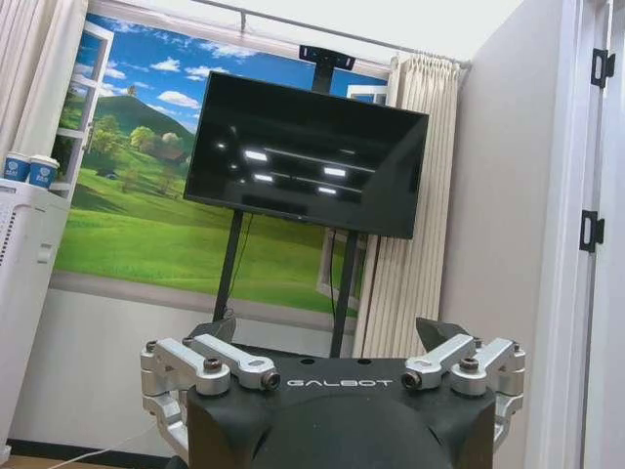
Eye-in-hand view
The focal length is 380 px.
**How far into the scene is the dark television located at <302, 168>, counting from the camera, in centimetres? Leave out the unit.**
159.9

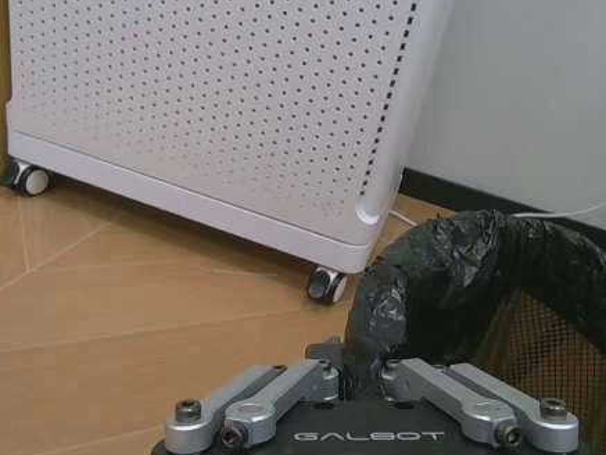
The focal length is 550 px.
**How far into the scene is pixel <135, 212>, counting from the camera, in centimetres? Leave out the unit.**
87.0

